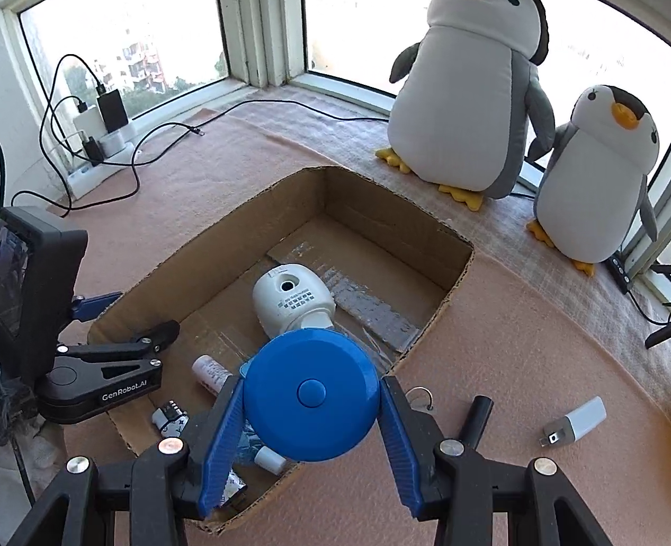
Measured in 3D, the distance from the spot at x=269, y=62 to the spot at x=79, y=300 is 22 inches.
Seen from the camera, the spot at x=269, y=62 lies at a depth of 22 inches.
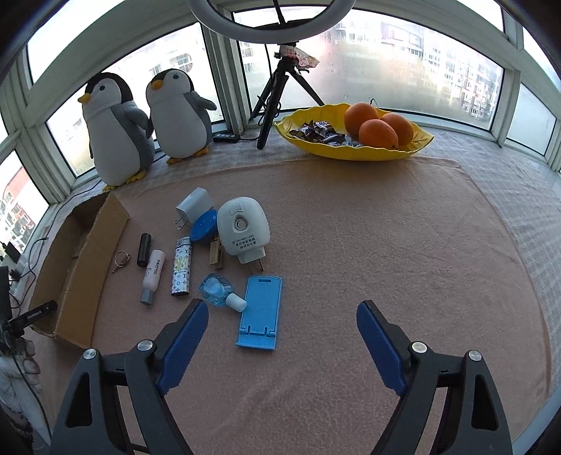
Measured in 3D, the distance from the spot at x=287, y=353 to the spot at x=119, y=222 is 13 inches.
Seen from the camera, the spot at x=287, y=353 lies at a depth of 7 inches.
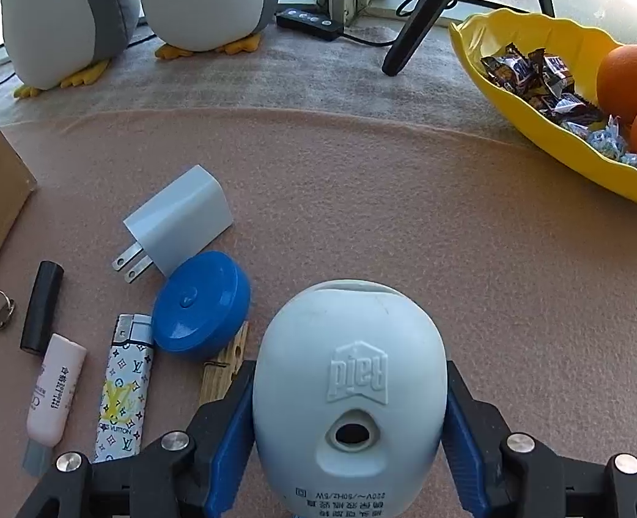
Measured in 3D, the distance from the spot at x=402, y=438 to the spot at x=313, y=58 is 11 inches.
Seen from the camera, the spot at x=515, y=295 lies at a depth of 7 inches.
